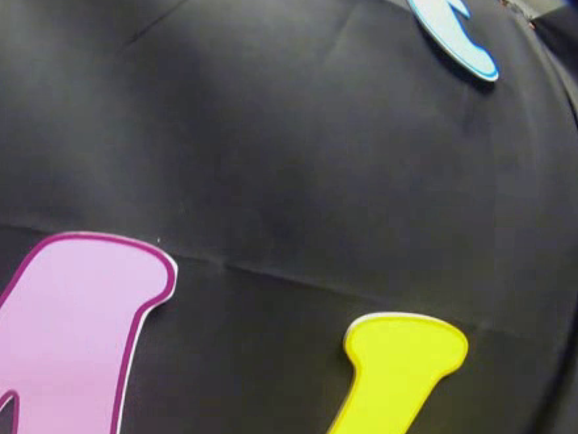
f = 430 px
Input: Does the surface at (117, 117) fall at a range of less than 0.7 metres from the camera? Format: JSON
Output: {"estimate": true}
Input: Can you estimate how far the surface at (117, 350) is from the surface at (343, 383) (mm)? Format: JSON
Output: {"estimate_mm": 214}
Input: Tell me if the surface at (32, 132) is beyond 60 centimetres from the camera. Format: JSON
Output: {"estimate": false}
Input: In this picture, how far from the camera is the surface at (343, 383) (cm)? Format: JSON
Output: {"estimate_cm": 37.2}
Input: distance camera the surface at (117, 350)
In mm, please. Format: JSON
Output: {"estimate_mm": 305}
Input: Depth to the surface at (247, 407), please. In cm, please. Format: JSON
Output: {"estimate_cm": 34.4}
